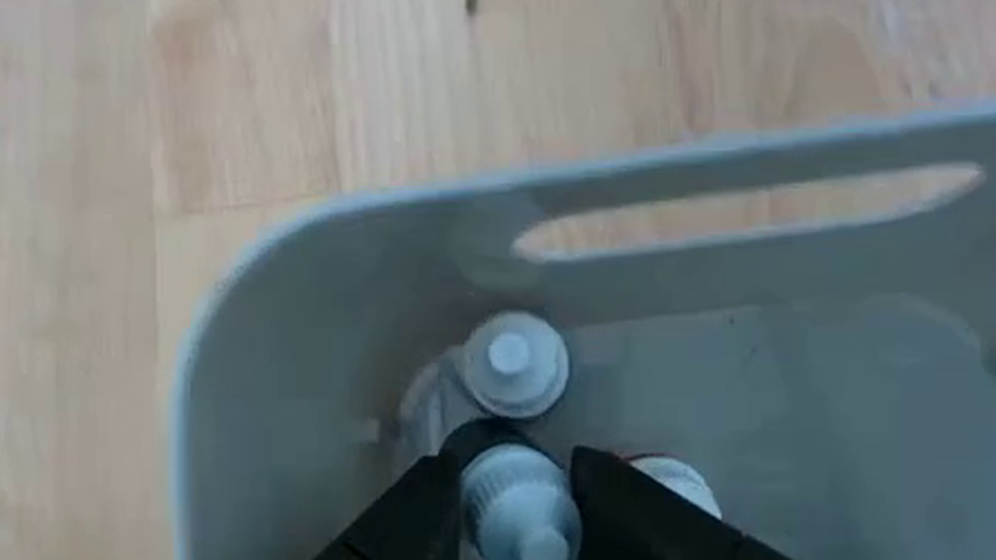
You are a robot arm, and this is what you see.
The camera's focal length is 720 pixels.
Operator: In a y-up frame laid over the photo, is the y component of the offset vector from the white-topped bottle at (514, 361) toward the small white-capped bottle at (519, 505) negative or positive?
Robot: negative
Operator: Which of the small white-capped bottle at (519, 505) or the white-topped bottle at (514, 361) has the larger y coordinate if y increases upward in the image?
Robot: the white-topped bottle
